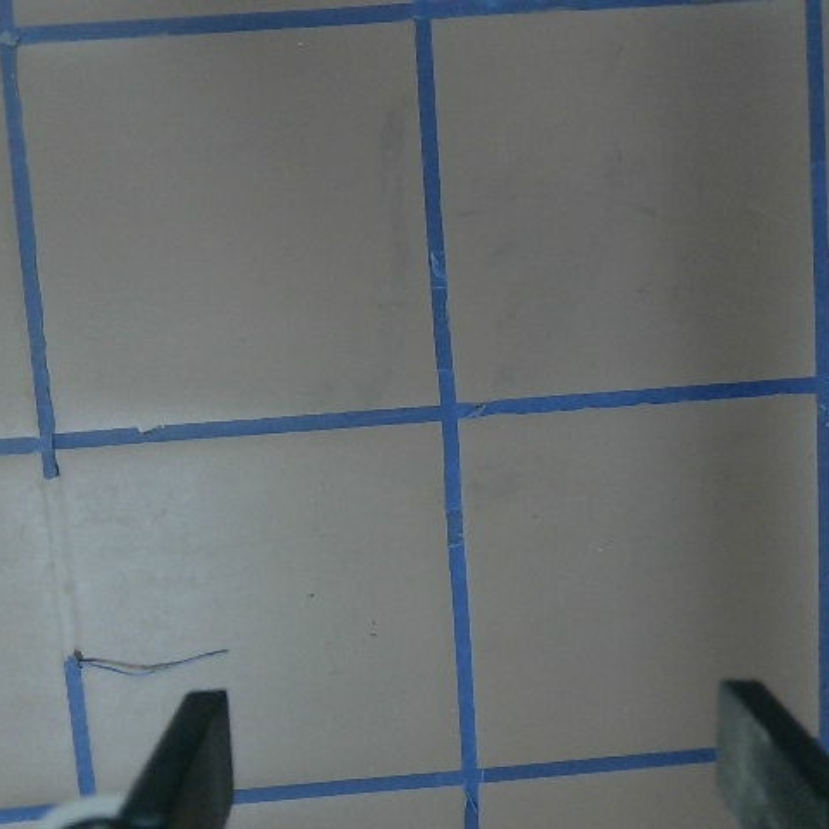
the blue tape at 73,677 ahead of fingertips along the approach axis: 335 millimetres
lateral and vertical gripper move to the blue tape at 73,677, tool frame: Left by 229 millimetres, down by 145 millimetres
